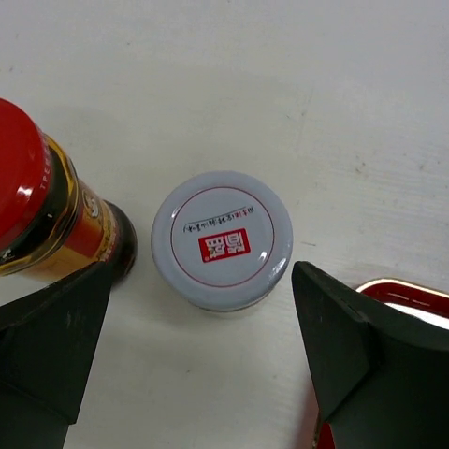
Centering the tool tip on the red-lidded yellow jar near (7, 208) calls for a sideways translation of 7 cm left.
